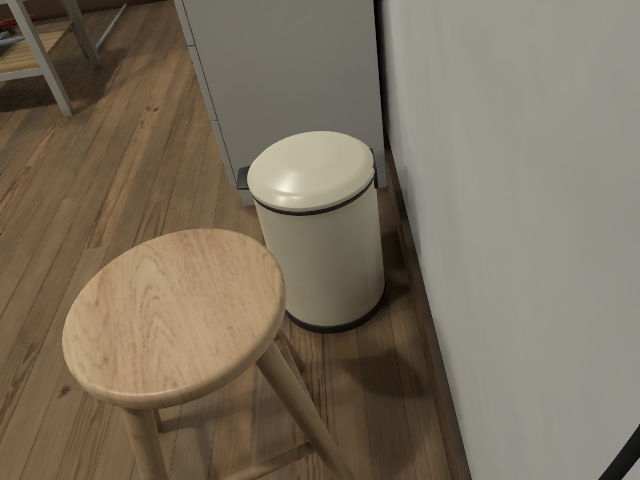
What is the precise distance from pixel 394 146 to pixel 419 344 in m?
0.52

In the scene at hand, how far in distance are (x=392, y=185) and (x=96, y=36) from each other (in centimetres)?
223.4

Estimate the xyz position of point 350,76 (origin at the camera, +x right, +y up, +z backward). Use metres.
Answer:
(0.075, 0.400, -1.351)

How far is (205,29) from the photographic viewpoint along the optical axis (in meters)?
1.26

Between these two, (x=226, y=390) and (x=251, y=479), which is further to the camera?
(x=226, y=390)

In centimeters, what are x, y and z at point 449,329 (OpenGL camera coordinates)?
(20.0, -13.8, -85.2)

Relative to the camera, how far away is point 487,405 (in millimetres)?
631

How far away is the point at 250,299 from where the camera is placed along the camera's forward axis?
70.0 cm

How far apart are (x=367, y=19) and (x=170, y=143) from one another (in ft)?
3.10

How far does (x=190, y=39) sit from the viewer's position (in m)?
1.28

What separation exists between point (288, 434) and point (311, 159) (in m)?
0.52

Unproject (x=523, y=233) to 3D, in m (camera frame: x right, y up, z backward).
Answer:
(0.152, 0.005, -0.411)

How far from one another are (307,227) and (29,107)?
1881 mm

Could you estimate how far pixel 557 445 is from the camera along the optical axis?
1.297 ft

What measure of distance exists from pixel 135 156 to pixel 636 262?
1.86 metres

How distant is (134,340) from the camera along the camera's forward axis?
67.7cm

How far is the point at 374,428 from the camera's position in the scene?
1.03 metres

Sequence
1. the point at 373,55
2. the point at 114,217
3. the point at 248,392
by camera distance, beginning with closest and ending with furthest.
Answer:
the point at 248,392 < the point at 373,55 < the point at 114,217

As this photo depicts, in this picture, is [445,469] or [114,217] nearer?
[445,469]

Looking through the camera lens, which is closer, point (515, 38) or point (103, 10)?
point (515, 38)

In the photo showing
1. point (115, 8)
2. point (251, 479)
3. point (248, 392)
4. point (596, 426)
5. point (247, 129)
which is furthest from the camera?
point (115, 8)

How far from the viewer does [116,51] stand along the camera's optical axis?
8.844 ft

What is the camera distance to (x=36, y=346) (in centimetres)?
130.7
